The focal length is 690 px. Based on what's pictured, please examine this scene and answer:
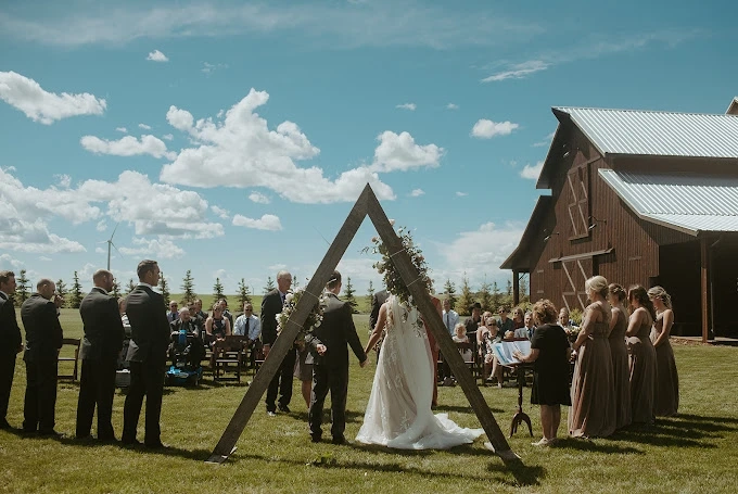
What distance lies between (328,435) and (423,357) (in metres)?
1.59

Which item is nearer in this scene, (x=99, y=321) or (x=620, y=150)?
(x=99, y=321)

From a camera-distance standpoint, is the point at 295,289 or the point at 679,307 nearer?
the point at 295,289

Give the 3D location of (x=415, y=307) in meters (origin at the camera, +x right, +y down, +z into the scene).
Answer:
(0.60, 0.79, 8.92)

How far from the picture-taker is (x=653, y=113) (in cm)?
3131

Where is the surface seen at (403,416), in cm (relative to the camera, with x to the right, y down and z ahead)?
(43, 211, 853)

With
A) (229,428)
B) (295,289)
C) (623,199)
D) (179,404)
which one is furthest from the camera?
(623,199)

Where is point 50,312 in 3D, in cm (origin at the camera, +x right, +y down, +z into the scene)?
(-417, 85, 898)

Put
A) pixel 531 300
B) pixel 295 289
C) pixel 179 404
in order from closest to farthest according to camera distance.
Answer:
pixel 295 289
pixel 179 404
pixel 531 300

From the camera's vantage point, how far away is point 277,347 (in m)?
7.58

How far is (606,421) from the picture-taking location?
28.8ft

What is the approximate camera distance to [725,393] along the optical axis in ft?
41.2

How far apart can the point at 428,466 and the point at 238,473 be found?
195cm

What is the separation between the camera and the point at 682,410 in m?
10.7

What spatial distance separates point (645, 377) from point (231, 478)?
5980 millimetres

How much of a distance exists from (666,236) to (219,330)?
48.0 ft

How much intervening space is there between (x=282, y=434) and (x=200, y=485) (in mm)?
2610

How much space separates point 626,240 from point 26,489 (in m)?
22.3

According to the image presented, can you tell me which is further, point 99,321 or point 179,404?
point 179,404

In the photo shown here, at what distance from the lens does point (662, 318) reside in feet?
32.3

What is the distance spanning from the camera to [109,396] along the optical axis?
8344 mm

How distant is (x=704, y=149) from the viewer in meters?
28.0

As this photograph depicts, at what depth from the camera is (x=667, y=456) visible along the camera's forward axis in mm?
7559
